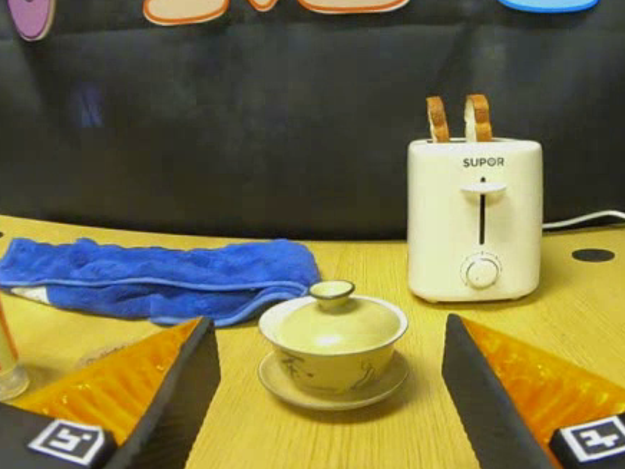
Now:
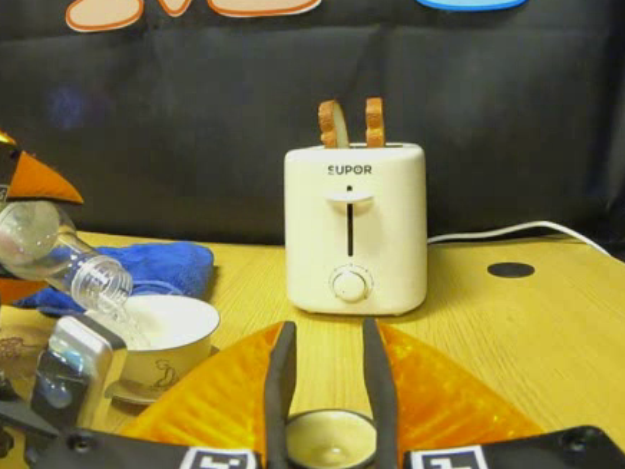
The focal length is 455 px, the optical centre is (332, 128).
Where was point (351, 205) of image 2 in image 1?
[484, 196]
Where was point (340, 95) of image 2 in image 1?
[435, 91]
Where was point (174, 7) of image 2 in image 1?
[261, 2]
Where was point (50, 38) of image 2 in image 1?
[118, 31]
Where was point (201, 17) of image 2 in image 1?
[289, 13]
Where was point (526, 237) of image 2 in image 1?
[595, 225]
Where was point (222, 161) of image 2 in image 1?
[311, 157]
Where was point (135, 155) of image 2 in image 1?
[215, 152]
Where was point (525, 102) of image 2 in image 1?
[597, 99]
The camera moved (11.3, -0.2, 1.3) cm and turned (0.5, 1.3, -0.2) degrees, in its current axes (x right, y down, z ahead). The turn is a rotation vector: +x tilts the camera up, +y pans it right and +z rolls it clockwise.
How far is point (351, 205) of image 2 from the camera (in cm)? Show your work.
In image 1: (484, 196)
Lens distortion: too large to triangulate
Estimated depth ≈ 38.4 cm
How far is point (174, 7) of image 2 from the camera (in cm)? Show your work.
In image 1: (261, 2)
Lens distortion: too large to triangulate
Estimated depth ≈ 61.9 cm
